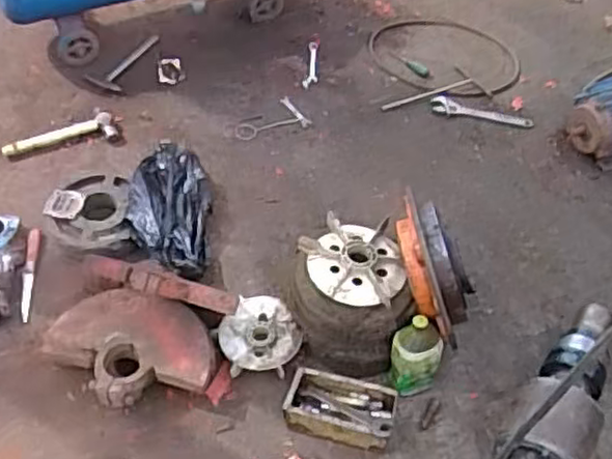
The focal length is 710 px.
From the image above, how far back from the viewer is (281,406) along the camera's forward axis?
1453 millimetres

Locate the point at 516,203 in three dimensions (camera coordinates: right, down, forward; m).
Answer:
(0.554, -0.069, 1.881)

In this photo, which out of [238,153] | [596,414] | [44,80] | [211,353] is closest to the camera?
[596,414]

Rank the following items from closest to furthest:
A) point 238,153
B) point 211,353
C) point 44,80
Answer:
point 211,353
point 238,153
point 44,80

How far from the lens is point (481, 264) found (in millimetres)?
1760

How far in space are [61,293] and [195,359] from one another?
14.60 inches

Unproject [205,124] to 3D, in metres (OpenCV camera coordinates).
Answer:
(-0.283, -0.297, 2.005)

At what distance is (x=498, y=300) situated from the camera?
168.8 centimetres

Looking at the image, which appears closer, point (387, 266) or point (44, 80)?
point (387, 266)

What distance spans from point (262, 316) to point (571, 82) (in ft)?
4.17

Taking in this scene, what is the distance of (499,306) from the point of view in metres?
1.68

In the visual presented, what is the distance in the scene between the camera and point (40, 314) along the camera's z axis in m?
1.58

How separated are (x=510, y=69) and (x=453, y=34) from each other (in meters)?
0.25

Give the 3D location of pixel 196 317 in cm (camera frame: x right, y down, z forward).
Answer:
(-23.4, 18.8, 153.4)

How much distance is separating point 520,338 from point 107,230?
98.5cm

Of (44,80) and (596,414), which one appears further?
(44,80)

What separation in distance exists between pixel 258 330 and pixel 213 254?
0.853 feet

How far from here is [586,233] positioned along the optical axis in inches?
73.22

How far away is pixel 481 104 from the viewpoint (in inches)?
82.71

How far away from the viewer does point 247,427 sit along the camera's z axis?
4.724 feet

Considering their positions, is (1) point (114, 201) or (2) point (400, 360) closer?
(2) point (400, 360)

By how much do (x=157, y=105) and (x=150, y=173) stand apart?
0.28 meters

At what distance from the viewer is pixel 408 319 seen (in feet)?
4.76
